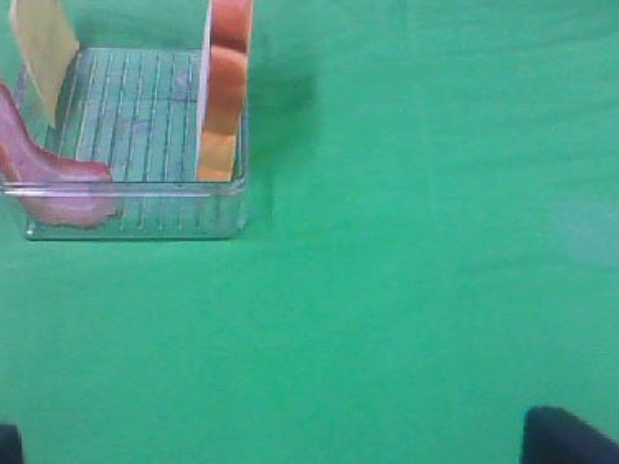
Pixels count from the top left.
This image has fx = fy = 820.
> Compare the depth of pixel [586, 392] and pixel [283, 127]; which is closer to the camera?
pixel [586, 392]
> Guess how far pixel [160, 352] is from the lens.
roughly 40.7 cm
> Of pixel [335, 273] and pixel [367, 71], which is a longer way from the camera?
pixel [367, 71]
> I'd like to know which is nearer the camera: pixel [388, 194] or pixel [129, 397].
pixel [129, 397]
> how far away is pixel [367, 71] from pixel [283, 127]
roughly 8.0 cm
